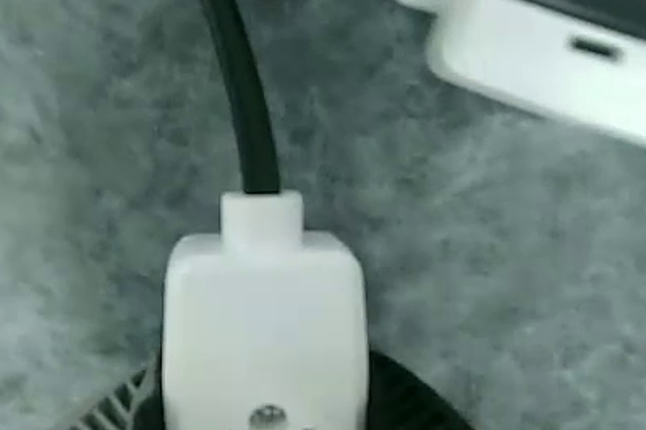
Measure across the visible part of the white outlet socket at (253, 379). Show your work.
Real span ≈ 2.9 cm
Edge pixels: (162, 382), (367, 376)
Apparent span = √((367 - 162)² + (382 - 376)²) = 205 px
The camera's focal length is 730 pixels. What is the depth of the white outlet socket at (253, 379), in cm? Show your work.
Depth = focal length · real span / apparent span = 730 · 2.9 / 205 = 10.3 cm
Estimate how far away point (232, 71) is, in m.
0.103
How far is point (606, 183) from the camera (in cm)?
11.6
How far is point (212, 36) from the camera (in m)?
0.105
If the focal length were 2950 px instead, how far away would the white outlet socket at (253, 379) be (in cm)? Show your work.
Depth = focal length · real span / apparent span = 2950 · 2.9 / 205 = 41.7 cm
